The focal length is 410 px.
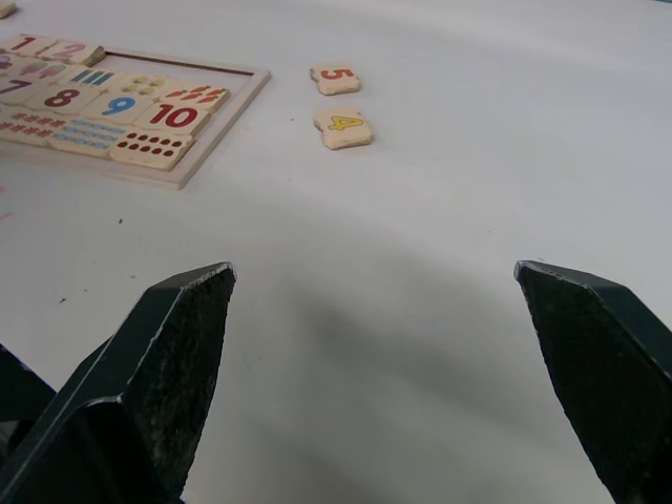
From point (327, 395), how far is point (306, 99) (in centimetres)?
19.0

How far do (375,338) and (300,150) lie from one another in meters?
0.12

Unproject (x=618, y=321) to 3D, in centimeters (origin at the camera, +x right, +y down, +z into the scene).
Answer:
(4.7, 1.2, 6.6)

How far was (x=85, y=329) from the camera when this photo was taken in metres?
0.14

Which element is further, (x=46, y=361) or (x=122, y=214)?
(x=122, y=214)

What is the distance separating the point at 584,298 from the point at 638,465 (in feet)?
0.09

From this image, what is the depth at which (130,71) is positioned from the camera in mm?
277

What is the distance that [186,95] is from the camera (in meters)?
0.25

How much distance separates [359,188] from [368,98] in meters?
0.09

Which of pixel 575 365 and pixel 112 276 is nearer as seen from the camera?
pixel 575 365

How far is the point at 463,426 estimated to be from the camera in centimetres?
12.4

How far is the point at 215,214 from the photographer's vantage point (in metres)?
0.19

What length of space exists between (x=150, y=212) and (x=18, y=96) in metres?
0.14

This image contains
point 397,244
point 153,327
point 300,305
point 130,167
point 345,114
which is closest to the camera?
point 153,327

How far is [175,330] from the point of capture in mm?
69

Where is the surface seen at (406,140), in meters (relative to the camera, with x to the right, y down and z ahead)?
(0.041, -0.060, 0.230)

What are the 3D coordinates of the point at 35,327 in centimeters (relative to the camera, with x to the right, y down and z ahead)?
(-10.8, 2.9, 14.5)

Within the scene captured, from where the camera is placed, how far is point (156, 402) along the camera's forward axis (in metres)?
0.06

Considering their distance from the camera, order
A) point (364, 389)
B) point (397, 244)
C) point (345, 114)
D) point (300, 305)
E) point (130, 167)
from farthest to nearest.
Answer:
point (345, 114) > point (130, 167) > point (397, 244) > point (300, 305) > point (364, 389)

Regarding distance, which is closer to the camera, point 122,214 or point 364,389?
point 364,389

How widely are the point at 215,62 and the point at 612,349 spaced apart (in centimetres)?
29.1

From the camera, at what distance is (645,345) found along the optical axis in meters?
0.06

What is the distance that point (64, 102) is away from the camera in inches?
9.47
